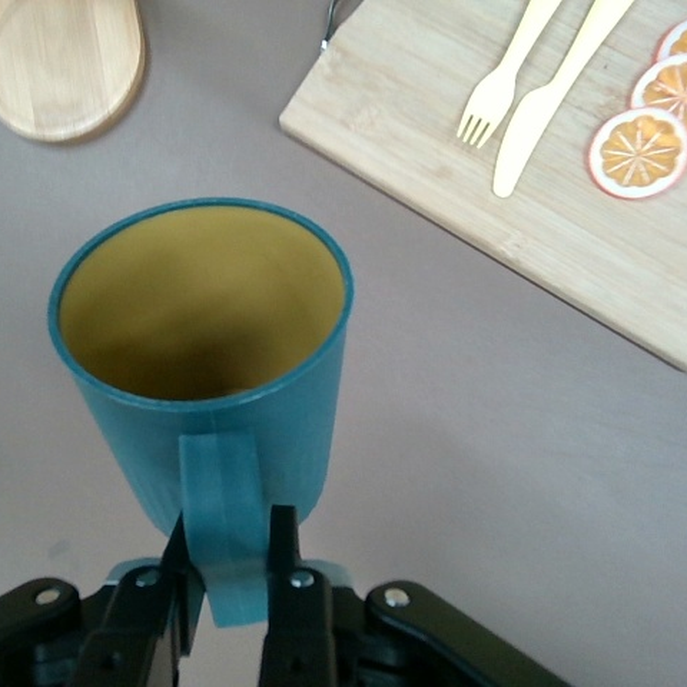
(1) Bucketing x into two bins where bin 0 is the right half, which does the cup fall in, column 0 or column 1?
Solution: column 1
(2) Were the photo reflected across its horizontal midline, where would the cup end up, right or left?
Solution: left
